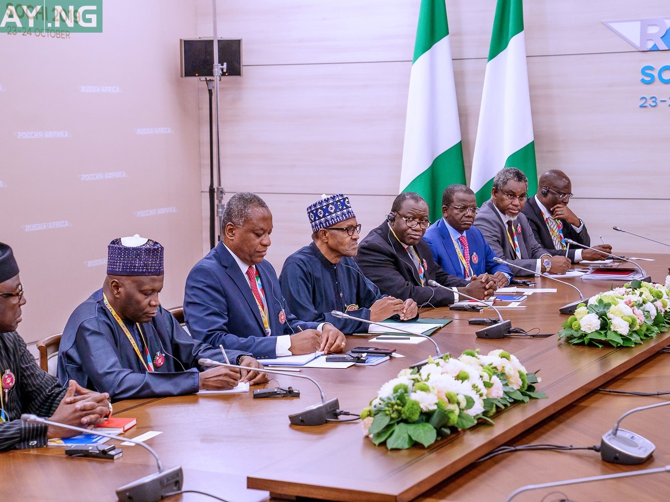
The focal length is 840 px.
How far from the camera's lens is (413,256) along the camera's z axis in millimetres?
4746

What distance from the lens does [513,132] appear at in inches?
259

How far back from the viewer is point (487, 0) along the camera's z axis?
6.86m

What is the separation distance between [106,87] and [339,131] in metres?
1.99

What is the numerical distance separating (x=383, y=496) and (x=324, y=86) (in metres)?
5.90

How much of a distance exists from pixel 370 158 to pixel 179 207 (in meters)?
1.77

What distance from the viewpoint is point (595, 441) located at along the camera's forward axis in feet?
7.23

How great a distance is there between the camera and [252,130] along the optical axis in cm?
762

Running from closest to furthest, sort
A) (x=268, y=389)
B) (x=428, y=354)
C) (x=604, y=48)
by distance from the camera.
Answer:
(x=268, y=389)
(x=428, y=354)
(x=604, y=48)

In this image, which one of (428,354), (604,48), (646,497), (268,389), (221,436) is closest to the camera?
(646,497)

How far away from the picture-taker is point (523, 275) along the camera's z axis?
5.43 metres

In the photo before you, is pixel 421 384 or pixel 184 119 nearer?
pixel 421 384

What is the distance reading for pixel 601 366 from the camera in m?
2.88

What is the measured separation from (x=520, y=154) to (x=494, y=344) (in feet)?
11.6

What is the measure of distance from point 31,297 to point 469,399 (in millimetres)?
4546

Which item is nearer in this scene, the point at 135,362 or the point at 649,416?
the point at 649,416

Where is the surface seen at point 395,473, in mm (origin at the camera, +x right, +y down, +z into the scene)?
(133, 492, 1866)

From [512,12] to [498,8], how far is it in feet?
0.41

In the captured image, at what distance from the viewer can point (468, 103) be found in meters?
7.00

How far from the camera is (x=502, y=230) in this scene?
229 inches

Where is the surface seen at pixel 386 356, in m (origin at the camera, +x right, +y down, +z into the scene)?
(0.19, 0.39, 3.14)

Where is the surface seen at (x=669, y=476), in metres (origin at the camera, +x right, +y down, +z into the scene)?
(0.77, 0.52, 1.95)
